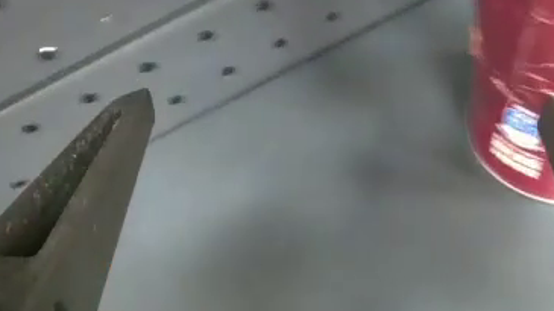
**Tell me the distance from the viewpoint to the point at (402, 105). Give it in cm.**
20.7

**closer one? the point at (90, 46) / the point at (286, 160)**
point at (90, 46)

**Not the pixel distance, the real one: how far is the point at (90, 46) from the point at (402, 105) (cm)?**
12.3

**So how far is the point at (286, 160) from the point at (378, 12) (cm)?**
7.8

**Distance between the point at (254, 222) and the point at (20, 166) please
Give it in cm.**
9.6

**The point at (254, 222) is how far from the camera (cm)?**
20.2

